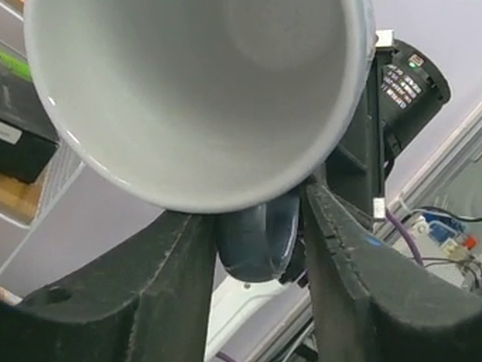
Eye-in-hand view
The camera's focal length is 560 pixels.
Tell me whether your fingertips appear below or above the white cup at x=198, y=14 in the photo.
Below
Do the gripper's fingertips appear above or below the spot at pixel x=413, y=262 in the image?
Above
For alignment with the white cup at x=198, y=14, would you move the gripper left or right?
Left
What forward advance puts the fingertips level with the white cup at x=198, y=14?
33 millimetres
